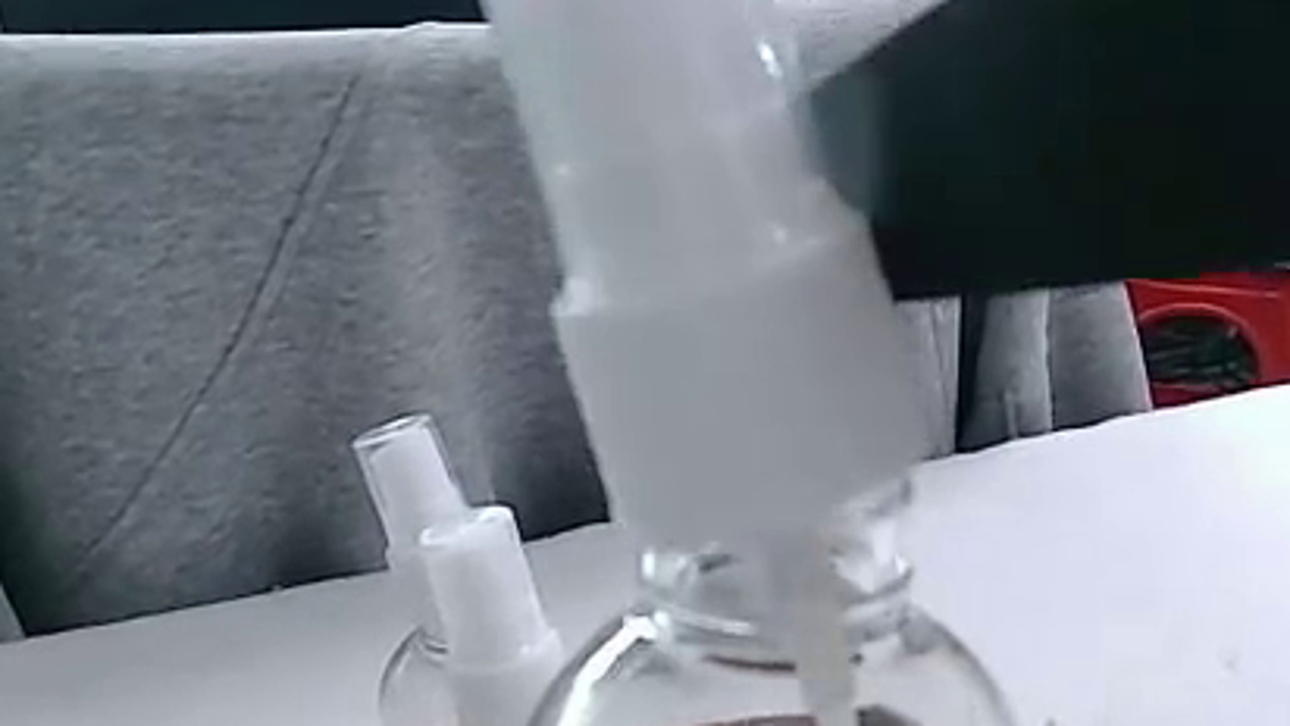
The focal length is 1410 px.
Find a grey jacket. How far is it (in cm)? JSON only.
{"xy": [61, 308], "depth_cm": 48.9}
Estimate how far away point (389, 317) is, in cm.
52.6
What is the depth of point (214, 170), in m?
0.486
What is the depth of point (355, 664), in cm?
48.2
